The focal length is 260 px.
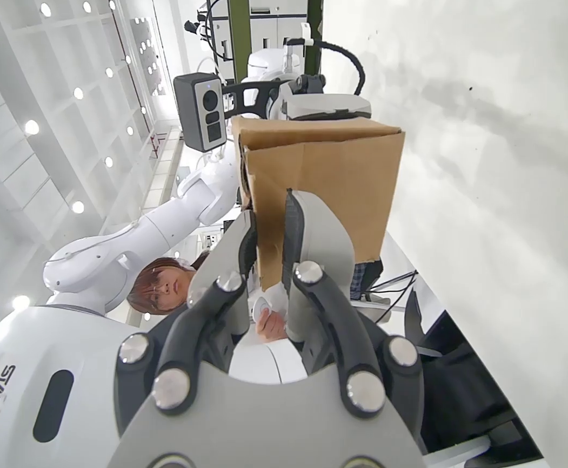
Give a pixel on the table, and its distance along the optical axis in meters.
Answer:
[482,154], 0.216 meters

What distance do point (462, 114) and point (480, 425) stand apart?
0.670m

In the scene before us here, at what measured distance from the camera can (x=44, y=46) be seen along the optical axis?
3559 mm

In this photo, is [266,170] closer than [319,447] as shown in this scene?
No

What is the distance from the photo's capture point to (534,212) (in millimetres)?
182

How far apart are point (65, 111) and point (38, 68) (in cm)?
73.3

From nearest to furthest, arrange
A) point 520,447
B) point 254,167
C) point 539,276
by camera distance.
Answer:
1. point 254,167
2. point 539,276
3. point 520,447

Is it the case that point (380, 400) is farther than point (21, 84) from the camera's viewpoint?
No

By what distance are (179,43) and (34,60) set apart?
10.382 ft

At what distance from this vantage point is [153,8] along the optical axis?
17.066 feet

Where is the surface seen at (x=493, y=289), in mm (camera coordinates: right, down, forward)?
(194, 52, 235)

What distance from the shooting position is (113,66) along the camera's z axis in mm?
5234

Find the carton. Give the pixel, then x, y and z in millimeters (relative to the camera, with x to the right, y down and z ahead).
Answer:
(331,180), at (24, -27, 131)

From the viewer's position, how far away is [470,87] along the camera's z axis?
20.9cm

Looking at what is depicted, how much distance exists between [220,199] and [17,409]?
1.303 feet

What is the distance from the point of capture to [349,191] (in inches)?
5.38

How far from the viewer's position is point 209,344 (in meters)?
0.072

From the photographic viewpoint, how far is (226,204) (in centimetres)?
53.1

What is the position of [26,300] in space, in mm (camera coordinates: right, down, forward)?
(-3717, 977, 3471)
